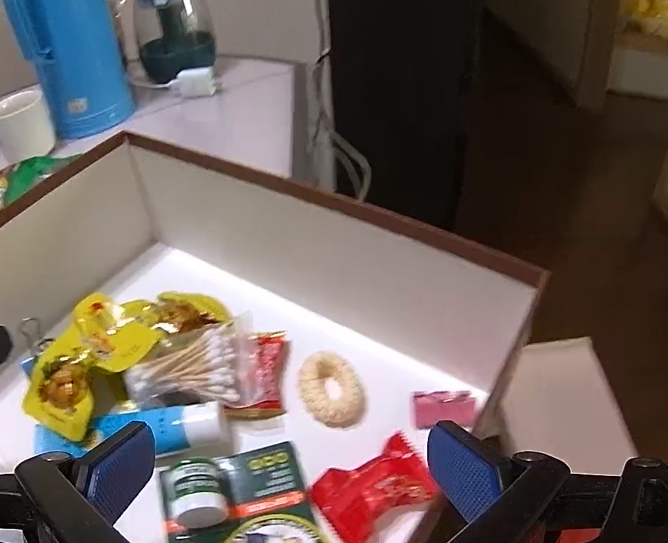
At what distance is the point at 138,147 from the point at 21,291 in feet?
0.49

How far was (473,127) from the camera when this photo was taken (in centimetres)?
221.8

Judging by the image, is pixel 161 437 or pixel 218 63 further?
pixel 218 63

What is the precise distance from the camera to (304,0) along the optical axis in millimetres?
1164

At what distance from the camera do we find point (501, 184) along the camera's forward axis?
1.89m

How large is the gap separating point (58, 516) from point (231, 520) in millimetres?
242

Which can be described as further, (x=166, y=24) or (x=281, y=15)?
(x=281, y=15)

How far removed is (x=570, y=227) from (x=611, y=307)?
377 millimetres

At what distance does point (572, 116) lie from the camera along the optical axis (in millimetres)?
2370

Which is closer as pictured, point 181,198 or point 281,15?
point 181,198

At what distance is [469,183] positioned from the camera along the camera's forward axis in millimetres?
1881

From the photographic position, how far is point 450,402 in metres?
0.32

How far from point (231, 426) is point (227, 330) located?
0.219ft

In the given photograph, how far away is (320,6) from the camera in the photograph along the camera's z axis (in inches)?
37.62

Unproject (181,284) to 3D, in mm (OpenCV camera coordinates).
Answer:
(-128, 10, 434)

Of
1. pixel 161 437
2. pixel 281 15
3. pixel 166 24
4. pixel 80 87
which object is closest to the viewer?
pixel 161 437

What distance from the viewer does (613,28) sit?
2164 mm

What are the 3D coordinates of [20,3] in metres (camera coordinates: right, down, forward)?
(-0.380, -0.344, 0.510)

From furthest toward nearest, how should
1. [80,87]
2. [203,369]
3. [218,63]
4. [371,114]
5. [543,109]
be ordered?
[543,109], [371,114], [218,63], [80,87], [203,369]

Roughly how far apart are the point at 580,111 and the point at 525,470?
9.044 ft

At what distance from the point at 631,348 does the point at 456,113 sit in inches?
32.99

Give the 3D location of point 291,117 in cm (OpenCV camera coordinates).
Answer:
(-5.3, -20.3, 67.5)

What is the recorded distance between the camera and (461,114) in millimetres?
1057
